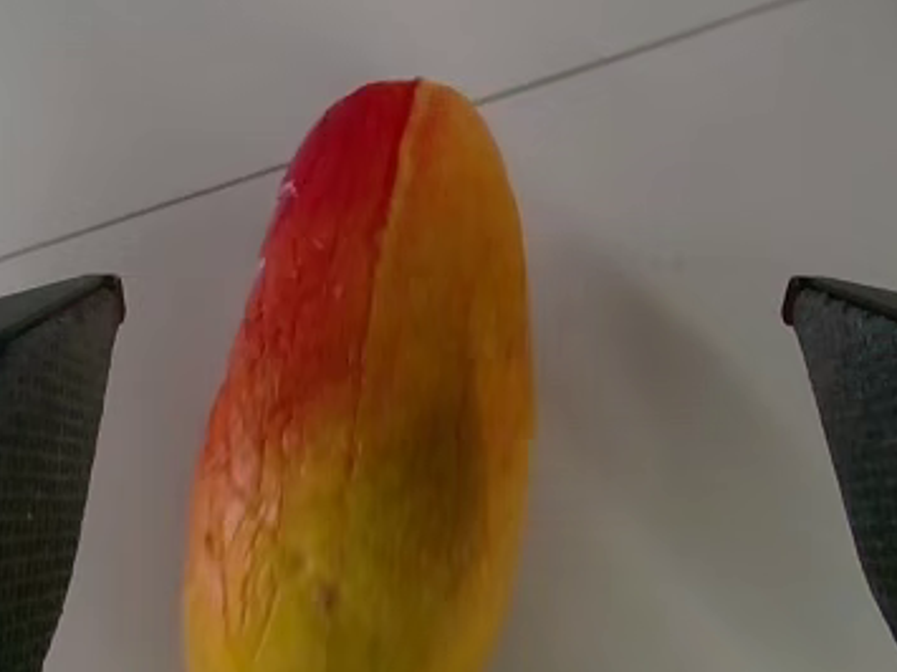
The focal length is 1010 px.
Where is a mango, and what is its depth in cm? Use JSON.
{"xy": [362, 463], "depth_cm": 12.2}
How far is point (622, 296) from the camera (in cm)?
18.6
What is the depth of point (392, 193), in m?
0.142
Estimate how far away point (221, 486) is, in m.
0.129
